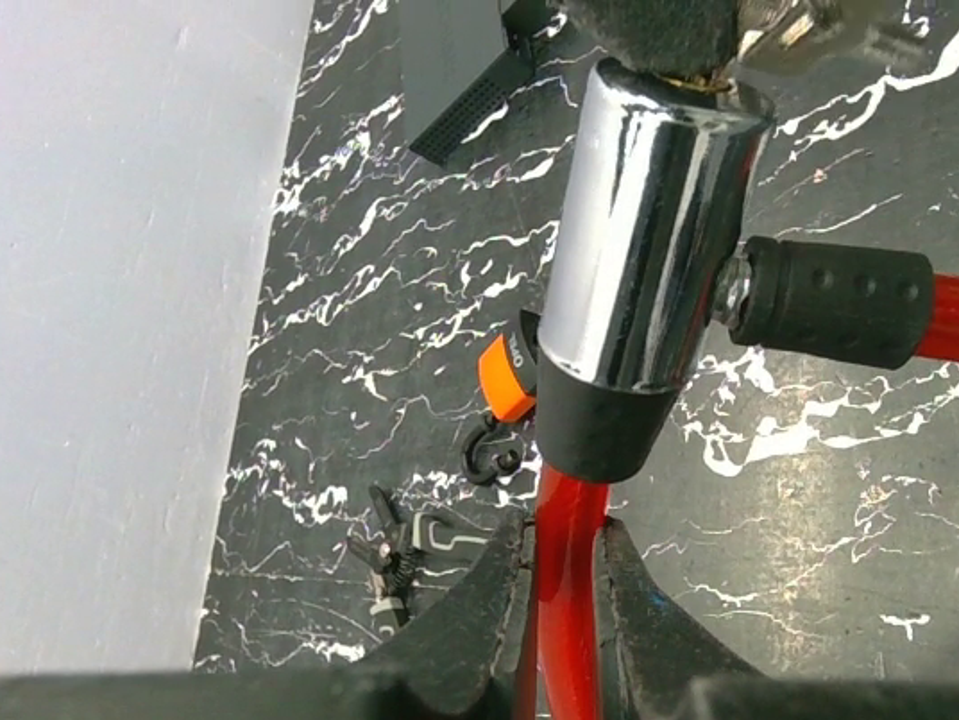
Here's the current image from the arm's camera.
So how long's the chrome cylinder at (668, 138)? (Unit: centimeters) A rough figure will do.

Around 4 cm.

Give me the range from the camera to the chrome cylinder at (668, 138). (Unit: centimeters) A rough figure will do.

Around 10 cm.

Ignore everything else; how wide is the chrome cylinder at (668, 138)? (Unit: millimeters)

Around 25 mm.

